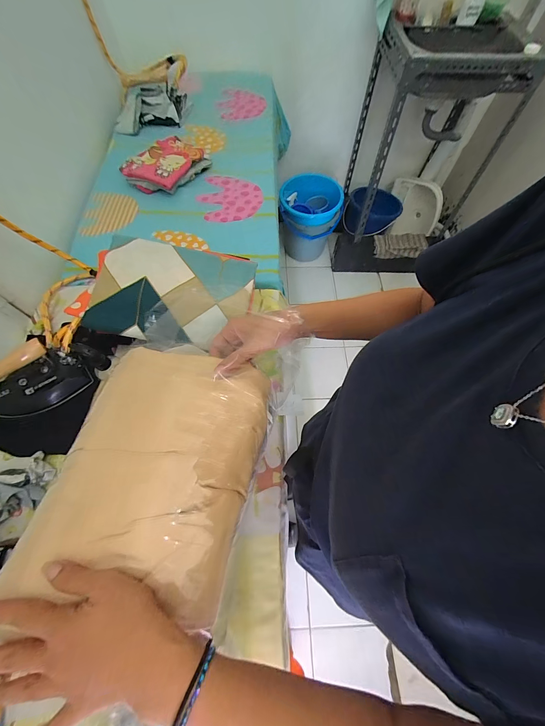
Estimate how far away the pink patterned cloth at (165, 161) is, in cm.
92.3
